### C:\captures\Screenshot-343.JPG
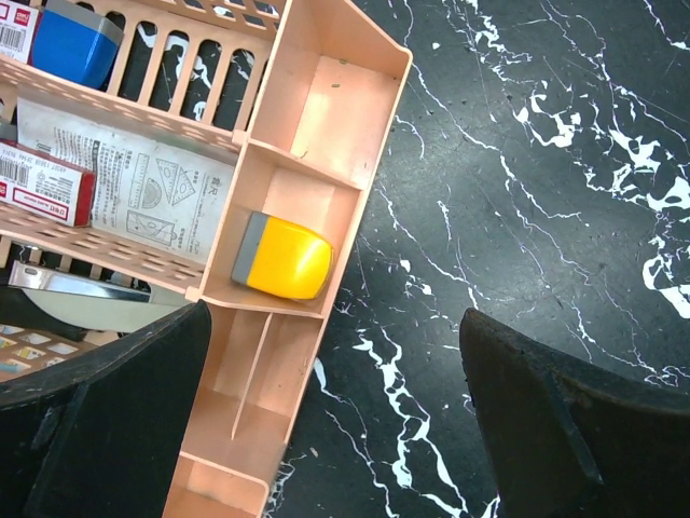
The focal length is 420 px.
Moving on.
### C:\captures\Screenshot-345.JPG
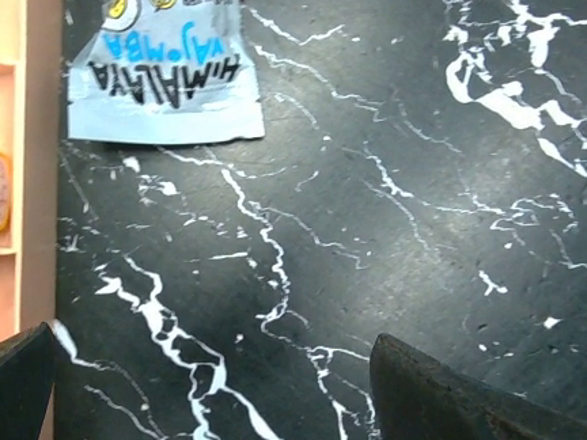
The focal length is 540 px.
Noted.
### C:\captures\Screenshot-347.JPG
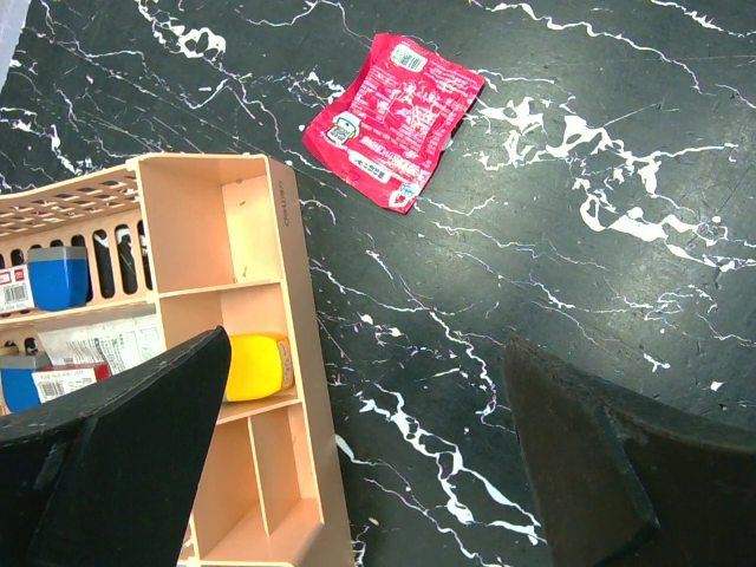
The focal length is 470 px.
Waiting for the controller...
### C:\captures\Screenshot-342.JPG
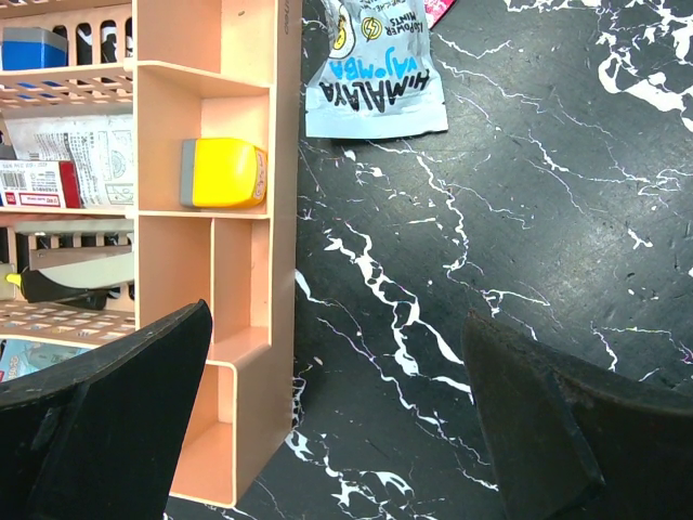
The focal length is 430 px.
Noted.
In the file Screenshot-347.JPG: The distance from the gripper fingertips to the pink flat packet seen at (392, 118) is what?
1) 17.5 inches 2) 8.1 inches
2
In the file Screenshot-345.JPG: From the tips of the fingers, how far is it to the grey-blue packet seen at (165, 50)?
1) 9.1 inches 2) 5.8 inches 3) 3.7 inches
2
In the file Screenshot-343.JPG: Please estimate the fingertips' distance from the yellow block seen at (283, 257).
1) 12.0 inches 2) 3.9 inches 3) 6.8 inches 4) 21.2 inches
2
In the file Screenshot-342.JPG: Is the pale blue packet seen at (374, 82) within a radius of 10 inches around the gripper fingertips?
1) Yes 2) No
1
